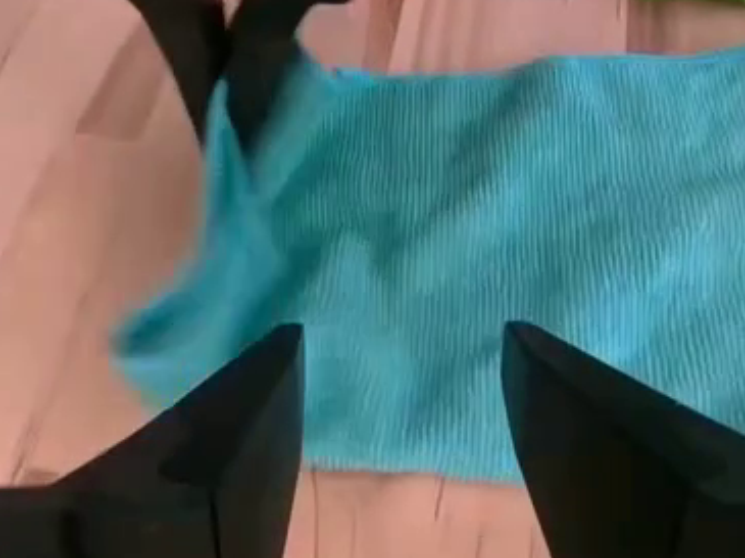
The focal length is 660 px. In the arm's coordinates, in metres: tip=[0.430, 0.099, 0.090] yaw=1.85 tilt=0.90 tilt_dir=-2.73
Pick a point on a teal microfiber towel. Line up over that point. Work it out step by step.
Teal microfiber towel: at (711, 211)
Spot straight below the gripper: (442, 465)
Error right in the image ≈ 0.091 m
Error up in the image ≈ 0.074 m
Image right, in the arm's axes = (cos(yaw), sin(yaw)) = (cos(1.85), sin(1.85)) = (-0.276, 0.961)
Image up, in the arm's axes = (-sin(yaw), cos(yaw)) = (-0.961, -0.276)
Move = error right × image right + error up × image up = 0.091 × (-0.276, 0.961) + 0.074 × (-0.961, -0.276) = (-0.096, 0.067) m
Target = tip + move = (0.430, 0.099) + (-0.096, 0.067) = (0.334, 0.166) m
Distance to move = √((-0.096)² + 0.067²) = 0.117 m
Lined up already (within 0.02 m)? 0.117 ≥ 0.02, so no
